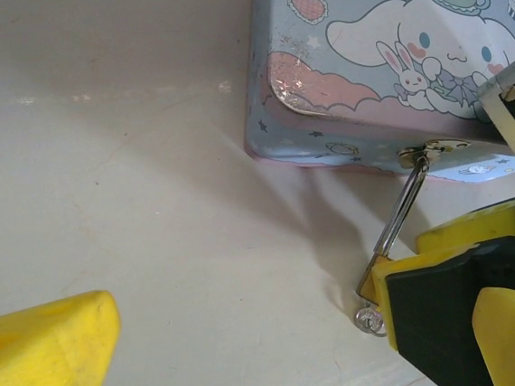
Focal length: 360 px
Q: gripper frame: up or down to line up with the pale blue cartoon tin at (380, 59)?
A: up
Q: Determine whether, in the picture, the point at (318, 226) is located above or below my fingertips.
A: above
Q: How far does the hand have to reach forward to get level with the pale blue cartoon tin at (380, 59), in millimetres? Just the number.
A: 90
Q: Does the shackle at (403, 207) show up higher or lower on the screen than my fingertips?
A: higher
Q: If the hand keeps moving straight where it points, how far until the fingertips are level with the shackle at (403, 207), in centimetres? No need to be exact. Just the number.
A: 9
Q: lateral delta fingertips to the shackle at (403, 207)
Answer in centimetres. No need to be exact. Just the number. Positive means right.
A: 6
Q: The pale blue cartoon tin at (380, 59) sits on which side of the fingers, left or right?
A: right
